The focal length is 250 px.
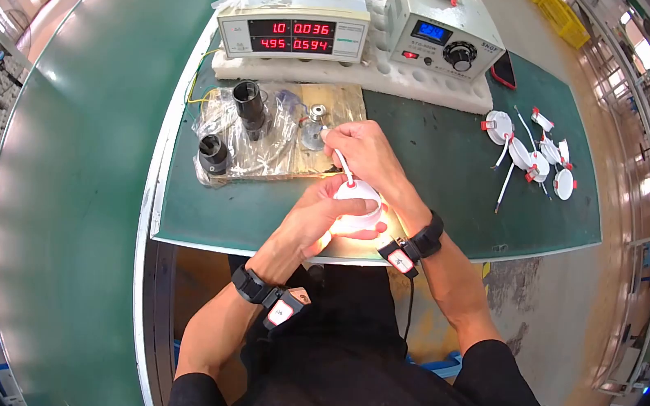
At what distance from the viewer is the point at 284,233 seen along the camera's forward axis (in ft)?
0.945

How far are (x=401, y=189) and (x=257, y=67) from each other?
1.026ft

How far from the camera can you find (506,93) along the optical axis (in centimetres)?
45.6

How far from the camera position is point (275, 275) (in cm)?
29.8

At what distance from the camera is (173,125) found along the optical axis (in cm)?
38.8

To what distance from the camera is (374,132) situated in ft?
1.030

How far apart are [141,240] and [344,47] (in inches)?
18.39

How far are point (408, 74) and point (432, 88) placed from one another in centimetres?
5.2

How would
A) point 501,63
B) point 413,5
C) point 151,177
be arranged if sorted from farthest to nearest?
1. point 501,63
2. point 151,177
3. point 413,5

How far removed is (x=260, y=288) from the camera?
0.942 feet

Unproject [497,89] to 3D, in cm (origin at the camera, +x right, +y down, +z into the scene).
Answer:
(42.3, -26.7, 45.7)

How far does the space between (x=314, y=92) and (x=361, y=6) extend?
0.554 ft

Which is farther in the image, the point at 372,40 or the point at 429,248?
the point at 372,40

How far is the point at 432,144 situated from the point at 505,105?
266 millimetres

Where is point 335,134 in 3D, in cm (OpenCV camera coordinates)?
(1.4, -9.3, 33.3)

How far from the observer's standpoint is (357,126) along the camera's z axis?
328mm

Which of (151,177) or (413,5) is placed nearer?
(413,5)

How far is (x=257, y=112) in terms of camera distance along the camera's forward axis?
324mm

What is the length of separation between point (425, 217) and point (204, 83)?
1.475 ft

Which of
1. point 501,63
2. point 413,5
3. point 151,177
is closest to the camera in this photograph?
point 413,5

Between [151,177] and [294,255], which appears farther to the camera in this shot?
[151,177]

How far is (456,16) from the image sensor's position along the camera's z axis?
0.279 m

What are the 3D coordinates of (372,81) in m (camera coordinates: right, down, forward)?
(0.084, -0.208, 0.391)
